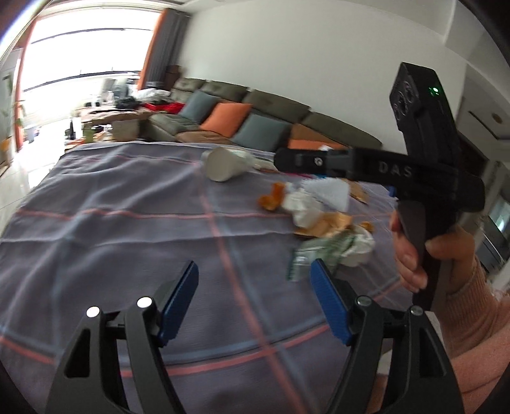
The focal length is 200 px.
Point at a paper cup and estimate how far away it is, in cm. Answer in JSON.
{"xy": [223, 164], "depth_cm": 28.2}
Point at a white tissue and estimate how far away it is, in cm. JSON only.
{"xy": [305, 209], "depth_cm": 24.3}
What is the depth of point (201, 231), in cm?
18.9
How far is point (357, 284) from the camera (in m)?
0.197
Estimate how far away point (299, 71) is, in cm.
150.3
